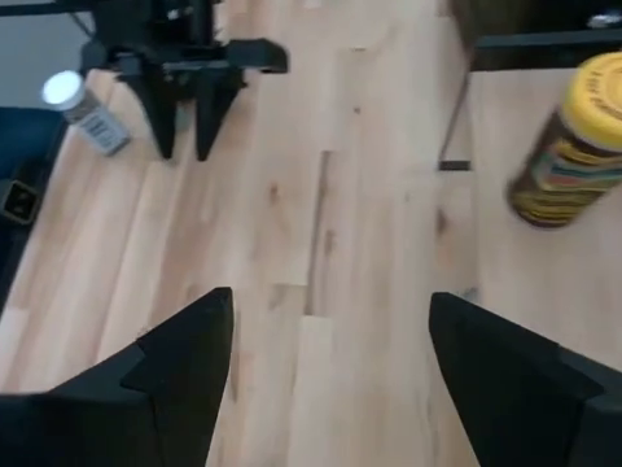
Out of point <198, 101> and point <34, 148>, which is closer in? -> point <198, 101>
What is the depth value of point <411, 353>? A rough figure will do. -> 40 cm
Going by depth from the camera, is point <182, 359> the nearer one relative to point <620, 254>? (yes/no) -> yes
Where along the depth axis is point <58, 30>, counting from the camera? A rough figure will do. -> 174 cm
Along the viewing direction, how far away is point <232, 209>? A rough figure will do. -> 49 cm
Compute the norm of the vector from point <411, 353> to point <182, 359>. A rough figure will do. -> 37 cm
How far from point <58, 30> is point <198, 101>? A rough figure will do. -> 187 cm
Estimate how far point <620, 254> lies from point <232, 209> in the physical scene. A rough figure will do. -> 36 cm
